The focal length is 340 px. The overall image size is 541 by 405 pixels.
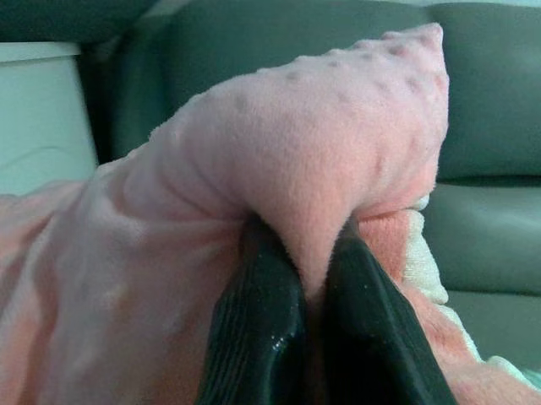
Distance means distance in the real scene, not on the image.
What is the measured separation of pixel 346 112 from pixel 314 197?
0.91 inches

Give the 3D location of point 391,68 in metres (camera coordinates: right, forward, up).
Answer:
(0.039, 0.109, 0.042)

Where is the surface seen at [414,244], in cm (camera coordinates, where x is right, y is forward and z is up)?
(4.8, 11.2, -1.5)

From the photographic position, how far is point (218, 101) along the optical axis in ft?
0.293

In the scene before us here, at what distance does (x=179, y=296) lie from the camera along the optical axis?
0.309ft

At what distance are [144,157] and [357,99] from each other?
0.072 metres

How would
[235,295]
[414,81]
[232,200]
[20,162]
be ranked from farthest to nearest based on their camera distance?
[20,162], [414,81], [232,200], [235,295]

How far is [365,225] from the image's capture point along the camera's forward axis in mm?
108

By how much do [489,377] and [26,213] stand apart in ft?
0.588

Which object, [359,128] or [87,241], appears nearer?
[359,128]

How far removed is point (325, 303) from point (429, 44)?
0.118 metres

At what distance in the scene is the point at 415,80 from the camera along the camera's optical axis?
10.7 cm

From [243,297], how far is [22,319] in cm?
9.5

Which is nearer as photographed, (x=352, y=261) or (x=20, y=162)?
(x=352, y=261)

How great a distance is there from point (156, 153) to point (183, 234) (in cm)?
2.7

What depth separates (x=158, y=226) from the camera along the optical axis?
4.06 inches

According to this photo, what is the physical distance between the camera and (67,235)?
4.96 inches

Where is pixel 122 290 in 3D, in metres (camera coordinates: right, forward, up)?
(-0.042, 0.099, -0.026)

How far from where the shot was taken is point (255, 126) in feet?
0.250

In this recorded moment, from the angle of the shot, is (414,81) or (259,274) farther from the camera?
(414,81)

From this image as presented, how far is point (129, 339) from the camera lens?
0.091 metres

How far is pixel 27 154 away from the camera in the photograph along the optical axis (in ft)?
1.731

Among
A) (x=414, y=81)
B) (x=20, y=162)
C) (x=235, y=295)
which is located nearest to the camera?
(x=235, y=295)
